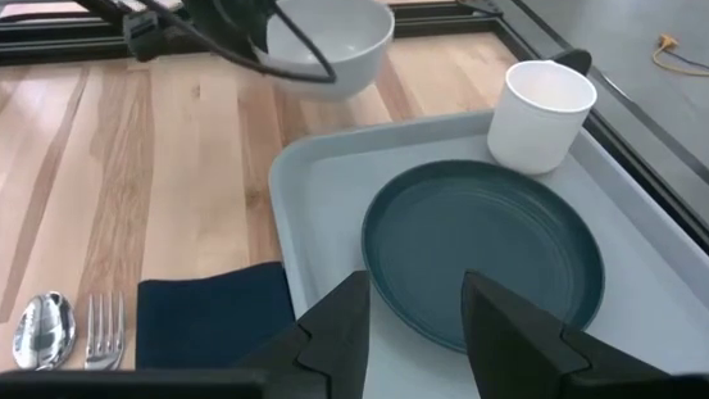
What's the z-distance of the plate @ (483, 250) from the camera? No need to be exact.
Approximately 36cm.
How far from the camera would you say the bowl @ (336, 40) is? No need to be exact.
Approximately 49cm.
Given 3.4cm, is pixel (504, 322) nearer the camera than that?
No.
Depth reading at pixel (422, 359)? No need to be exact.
Approximately 30cm.
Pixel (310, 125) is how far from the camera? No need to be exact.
Approximately 50cm.
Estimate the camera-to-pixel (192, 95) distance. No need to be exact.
Approximately 53cm.
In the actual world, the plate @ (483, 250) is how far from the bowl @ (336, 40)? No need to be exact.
Approximately 29cm.
